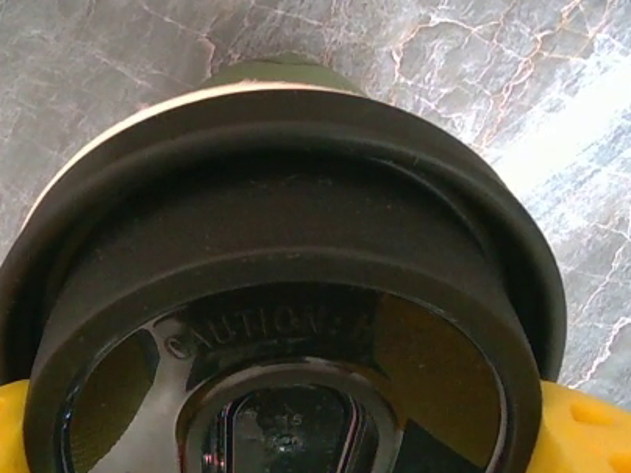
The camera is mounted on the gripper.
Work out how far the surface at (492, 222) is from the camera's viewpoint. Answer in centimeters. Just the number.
8.7
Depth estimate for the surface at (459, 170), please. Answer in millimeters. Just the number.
81
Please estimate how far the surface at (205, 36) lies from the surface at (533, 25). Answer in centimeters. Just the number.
10.0
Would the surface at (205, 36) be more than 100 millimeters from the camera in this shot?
yes
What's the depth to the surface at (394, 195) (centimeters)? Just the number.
7.8
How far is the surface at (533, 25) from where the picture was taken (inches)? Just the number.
7.4
